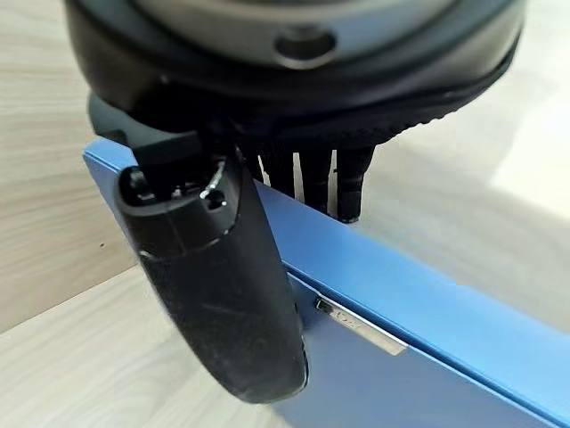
Relative to the camera, is the spot at pixel (24, 177) nearer than the spot at pixel (503, 320)? Yes or no? Answer: No
At what distance from the camera does the spot at pixel (492, 348) appear, in cm? Answer: 7.5
Along the viewing direction, how far away is the spot at pixel (236, 326), in cm? Answer: 6.9
what depth is the spot at pixel (143, 289) at
Report lengths in cm. Answer: 26.8
Along the viewing direction, how far away is the spot at pixel (411, 310), in cm? Answer: 8.0
How far does the camera sit from the spot at pixel (476, 382), in cm? Answer: 7.3
Estimate, in the real 3D scene, the distance from the spot at pixel (492, 348) to the spot at pixel (503, 320). Report lengths in cm. Answer: 1.2
